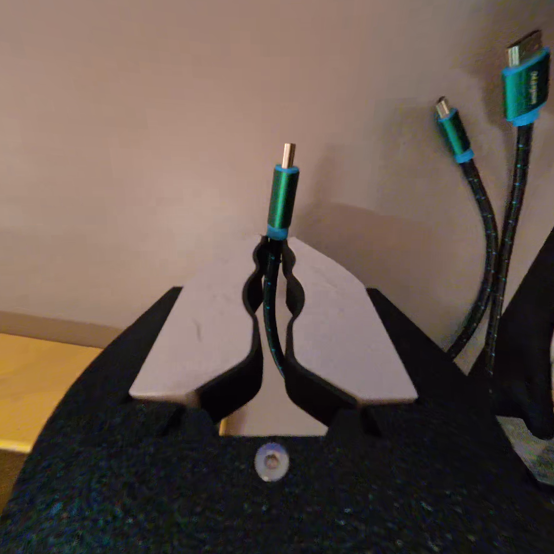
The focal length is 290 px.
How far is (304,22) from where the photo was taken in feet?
0.567

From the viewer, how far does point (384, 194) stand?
20.5cm

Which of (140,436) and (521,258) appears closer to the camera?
(140,436)

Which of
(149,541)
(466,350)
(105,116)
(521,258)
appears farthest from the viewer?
(466,350)

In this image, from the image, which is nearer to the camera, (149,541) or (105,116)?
(149,541)

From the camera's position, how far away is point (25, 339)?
0.244m

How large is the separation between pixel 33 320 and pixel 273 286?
0.229 metres

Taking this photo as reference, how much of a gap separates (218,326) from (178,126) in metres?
0.173

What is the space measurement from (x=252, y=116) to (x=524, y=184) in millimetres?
185

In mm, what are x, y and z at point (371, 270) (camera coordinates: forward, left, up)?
(224, -73, 6)

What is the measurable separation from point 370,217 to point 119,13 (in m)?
0.213

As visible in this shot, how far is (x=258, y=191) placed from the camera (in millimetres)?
207

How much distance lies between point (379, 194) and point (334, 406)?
0.175 metres

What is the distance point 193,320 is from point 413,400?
0.191 feet

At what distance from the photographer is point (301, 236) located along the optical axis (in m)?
0.217

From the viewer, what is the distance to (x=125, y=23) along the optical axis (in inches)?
6.91

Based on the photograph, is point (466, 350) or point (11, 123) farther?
point (466, 350)

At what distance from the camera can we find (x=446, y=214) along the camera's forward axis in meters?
0.208

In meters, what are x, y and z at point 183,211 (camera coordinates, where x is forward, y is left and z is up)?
(0.213, 0.070, 0.050)

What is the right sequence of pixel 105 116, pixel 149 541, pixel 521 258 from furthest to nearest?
pixel 521 258, pixel 105 116, pixel 149 541

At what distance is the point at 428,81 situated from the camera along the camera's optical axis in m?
0.181

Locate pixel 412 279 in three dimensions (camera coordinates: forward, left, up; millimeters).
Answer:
(225, -106, -1)

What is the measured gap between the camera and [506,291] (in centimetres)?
22.4
